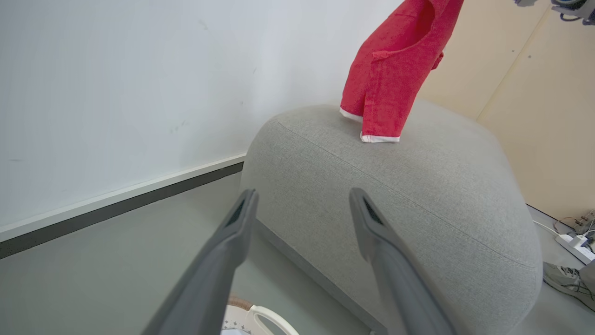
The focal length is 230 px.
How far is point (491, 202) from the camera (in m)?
0.353
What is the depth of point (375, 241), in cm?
7.8
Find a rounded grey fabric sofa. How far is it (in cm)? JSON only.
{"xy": [418, 195], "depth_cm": 34.7}
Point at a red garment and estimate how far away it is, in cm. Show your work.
Location: (390, 70)
Endpoints: (362, 44), (426, 77)
Size in the image = √((426 − 362)² + (77 − 44)²) = 72 px
Physical size ≈ 12.9 cm
Depth = focal length × physical size ÷ size in the image = 230 × 12.9 ÷ 72 = 41.2 cm
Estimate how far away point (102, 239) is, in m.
0.484
